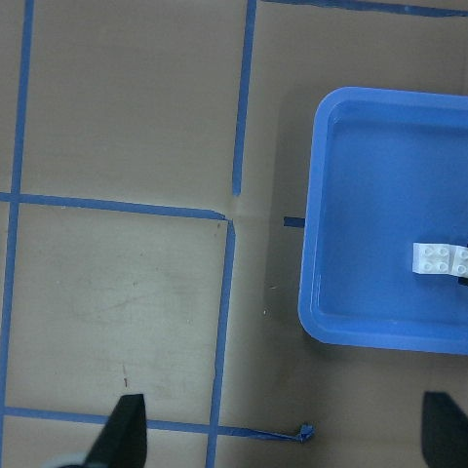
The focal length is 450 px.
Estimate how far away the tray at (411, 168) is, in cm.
46.4
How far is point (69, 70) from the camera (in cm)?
49.5
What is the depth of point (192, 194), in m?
0.499
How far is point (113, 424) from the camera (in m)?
0.123
